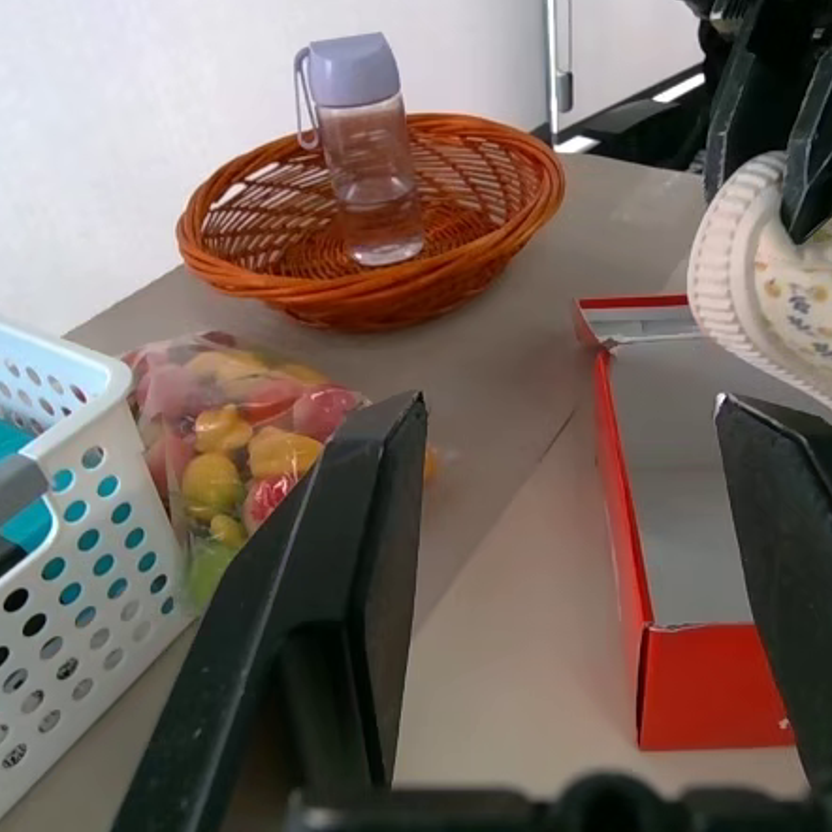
Which arrow key, left or right, moves a cursor on this image from the shoebox toward the lid? Answer in JSON. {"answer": "left"}
If the picture were mirrored vertically, on which side of the shoebox would the lid show up, right or left? Answer in JSON. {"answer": "left"}
If the rule is 'grab the lid unless it is closer to the camera than the shoebox', should the lid be grabbed? Answer in JSON. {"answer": "yes"}
Reading the image from its top edge downward, does the shoebox come after the lid? Answer in JSON. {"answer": "yes"}
In a depth map coloured red for near and blue for far, would the lid be redder than the shoebox? Answer in JSON. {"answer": "no"}
